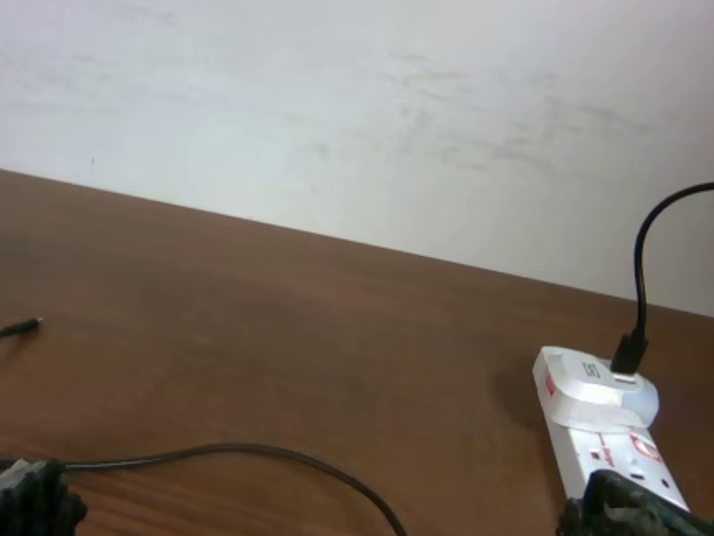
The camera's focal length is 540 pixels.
The axial distance from the jaws to the white adapter located at [599, 403] is 0.21m.
The sideways correction needed to align the end effector with the white adapter located at [599, 403] is 0.17m right.
